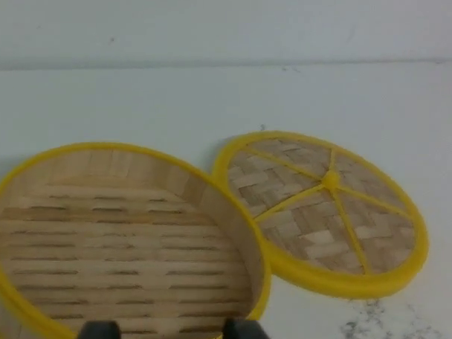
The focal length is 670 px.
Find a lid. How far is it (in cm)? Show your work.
Location: (340, 221)
Edges: (214, 163), (420, 266)
Size in pixels = √((420 - 214)² + (266 - 163)²) = 230 px
Real size ≈ 21.7 cm
Depth = focal length × real size / size in pixels = 670 × 21.7 / 230 = 63.2 cm
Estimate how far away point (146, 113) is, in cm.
74.4
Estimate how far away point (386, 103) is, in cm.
88.3
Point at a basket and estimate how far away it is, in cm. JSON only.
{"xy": [122, 241], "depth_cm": 55.9}
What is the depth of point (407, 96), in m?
0.908
